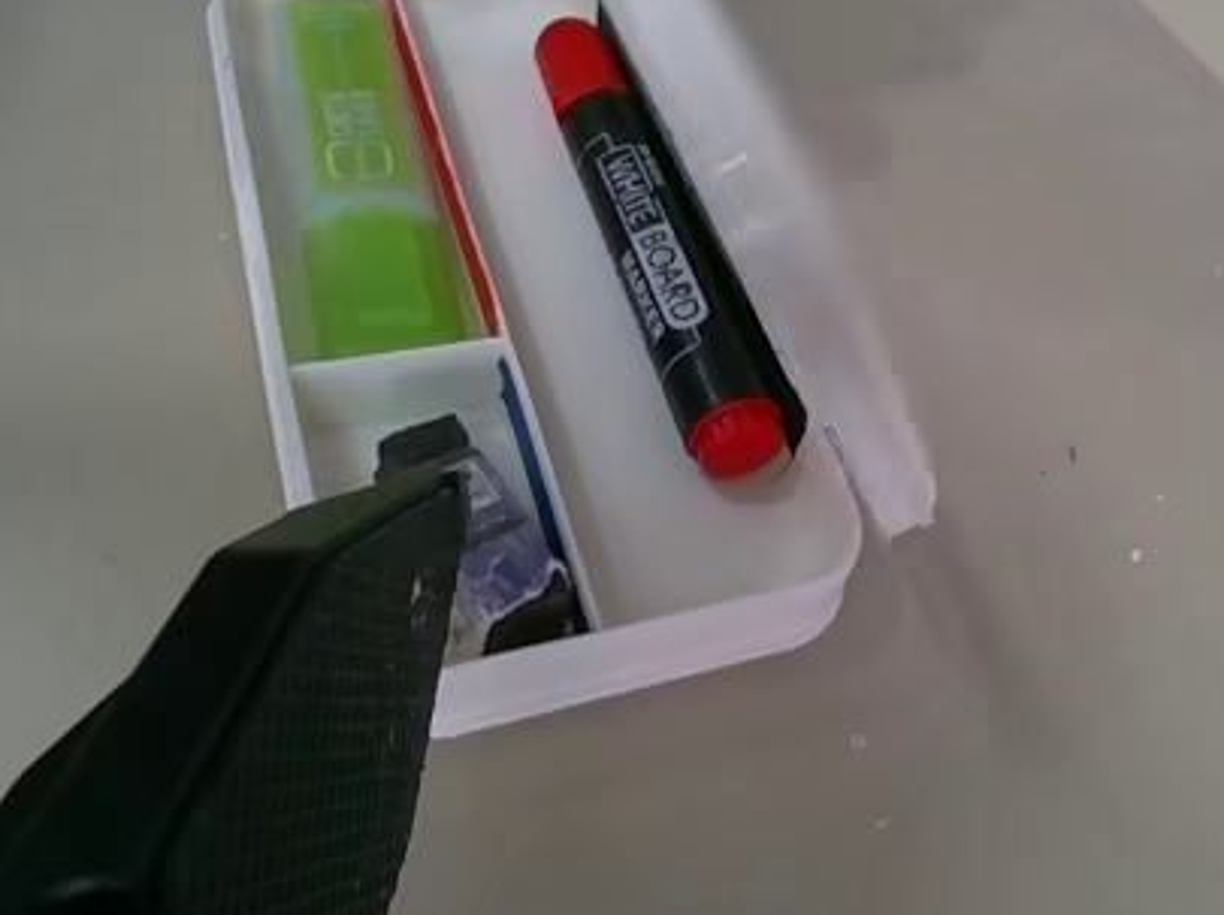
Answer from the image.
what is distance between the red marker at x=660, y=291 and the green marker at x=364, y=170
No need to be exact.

Estimated: 7 cm.

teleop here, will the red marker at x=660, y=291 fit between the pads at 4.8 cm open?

yes

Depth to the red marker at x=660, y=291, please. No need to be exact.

Approximately 23 cm.

